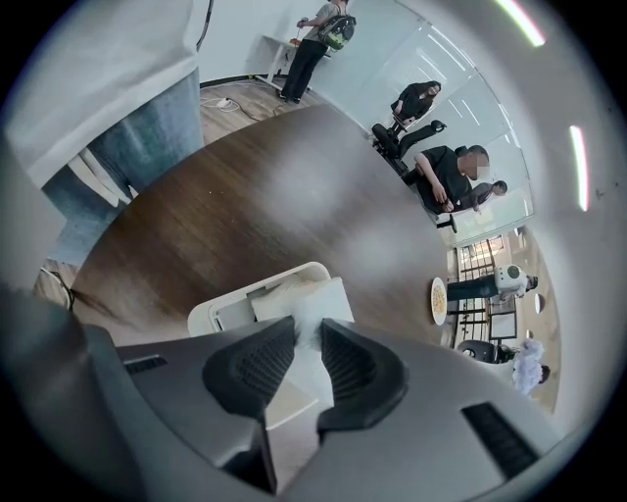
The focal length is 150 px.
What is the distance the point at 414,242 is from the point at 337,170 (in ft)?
1.047

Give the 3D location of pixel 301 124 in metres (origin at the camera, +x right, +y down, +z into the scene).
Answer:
(-0.024, -0.318, 0.318)

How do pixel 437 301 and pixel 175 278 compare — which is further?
pixel 437 301

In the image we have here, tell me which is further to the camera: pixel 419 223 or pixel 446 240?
pixel 446 240

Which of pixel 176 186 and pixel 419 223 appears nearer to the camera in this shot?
pixel 176 186

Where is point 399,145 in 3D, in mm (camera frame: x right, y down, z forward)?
(1262, -1457, 1692)

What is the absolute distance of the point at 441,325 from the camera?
0.380m

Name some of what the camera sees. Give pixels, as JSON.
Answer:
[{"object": "white tissue", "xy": [316, 300]}, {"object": "holder", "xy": [226, 308]}]

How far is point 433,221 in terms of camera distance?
112.2 centimetres

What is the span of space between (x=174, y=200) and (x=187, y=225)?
4.6 centimetres

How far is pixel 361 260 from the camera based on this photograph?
0.277 m

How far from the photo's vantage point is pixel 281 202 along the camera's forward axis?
0.232 meters

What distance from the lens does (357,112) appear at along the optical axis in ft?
7.657

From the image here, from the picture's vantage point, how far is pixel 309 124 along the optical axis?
0.333m

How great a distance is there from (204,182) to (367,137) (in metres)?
3.283

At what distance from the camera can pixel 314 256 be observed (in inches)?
9.19

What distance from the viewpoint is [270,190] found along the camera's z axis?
0.229 meters

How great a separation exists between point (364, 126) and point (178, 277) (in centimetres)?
367.8
